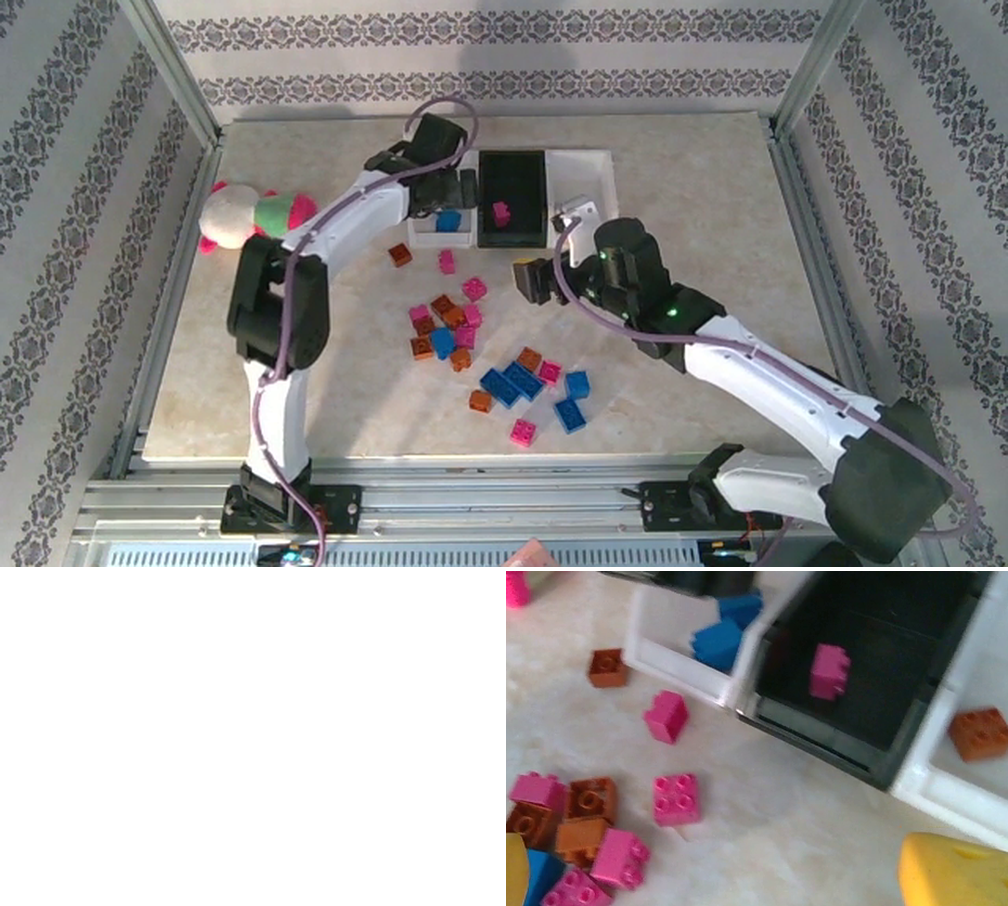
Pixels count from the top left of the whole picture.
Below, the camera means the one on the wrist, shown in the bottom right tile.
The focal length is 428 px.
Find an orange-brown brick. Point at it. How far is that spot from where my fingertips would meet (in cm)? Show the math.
Where the fingertips would meet: at (714, 854), depth: about 9.3 cm
Orange-brown brick: at (982, 736), depth: about 29.5 cm
Ahead = object depth - fingertip depth = 29.5 - 9.3 = 20.2 cm
Right of the fingertips: about 18.9 cm
Down from the fingertips: about -0.6 cm
Distance = sqrt(ahead^2 + right^2 + down^2) = sqrt(20.2^2 + 18.9^2 + (-0.6)^2) = 27.7 cm
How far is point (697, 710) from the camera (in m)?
0.37
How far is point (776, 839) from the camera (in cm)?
29.7
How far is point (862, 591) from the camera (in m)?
0.39
